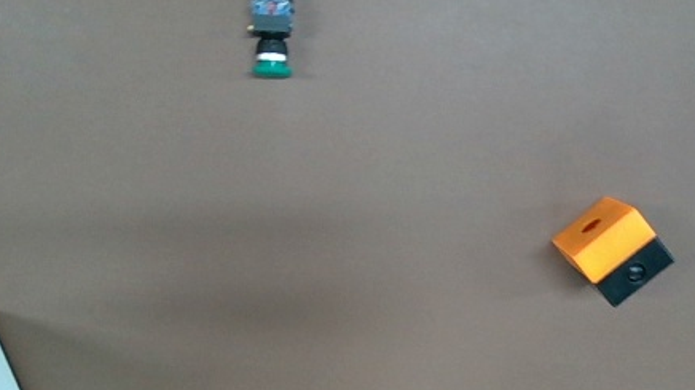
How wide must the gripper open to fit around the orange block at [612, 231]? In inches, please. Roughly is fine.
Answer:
I'd estimate 3 inches.
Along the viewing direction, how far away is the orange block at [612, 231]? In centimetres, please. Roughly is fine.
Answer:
Its depth is about 55 centimetres.
